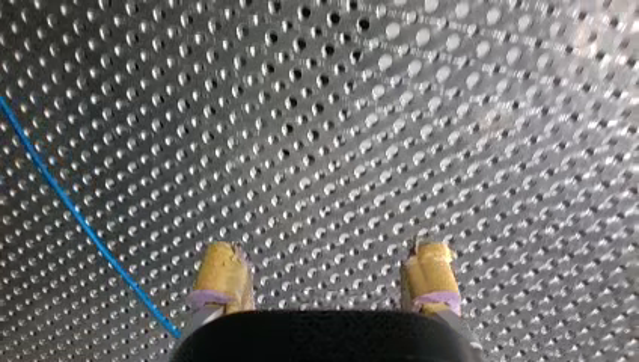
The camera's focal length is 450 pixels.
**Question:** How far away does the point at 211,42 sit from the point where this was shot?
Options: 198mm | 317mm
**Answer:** 317mm

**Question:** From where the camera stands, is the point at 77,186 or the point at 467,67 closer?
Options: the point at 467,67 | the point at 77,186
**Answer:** the point at 467,67

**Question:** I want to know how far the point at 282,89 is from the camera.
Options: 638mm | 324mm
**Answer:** 324mm

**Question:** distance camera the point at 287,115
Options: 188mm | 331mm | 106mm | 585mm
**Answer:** 331mm

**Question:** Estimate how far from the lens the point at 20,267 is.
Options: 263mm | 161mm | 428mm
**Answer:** 428mm

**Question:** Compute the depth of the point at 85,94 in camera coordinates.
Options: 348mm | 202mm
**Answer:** 348mm

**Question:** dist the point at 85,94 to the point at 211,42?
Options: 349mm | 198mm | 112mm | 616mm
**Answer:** 112mm

